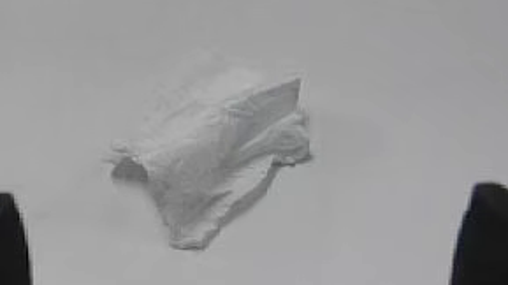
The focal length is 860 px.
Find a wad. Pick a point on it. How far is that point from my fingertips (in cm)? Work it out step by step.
Where the fingertips would meet: pixel (248, 260), depth ≈ 12.1 cm
Wad: pixel (215, 141), depth ≈ 36.2 cm
Ahead = object depth - fingertip depth = 36.2 - 12.1 = 24.1 cm
Right of the fingertips ≈ -1.6 cm
Down from the fingertips ≈ 0.1 cm
Distance = √(ahead² + right² + down²) = √(24.1² + (-1.6)² + 0.1²) = 24.2 cm
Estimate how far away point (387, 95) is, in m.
0.402
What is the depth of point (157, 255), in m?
0.340
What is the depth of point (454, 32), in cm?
43.2
